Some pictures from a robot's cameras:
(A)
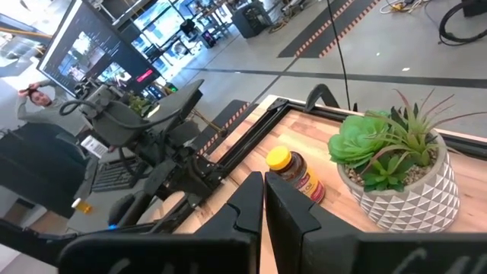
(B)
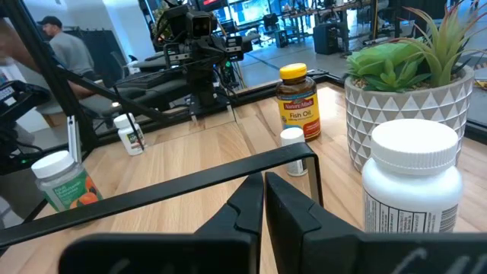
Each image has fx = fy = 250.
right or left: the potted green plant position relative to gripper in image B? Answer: Right
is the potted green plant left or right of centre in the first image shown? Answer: Right
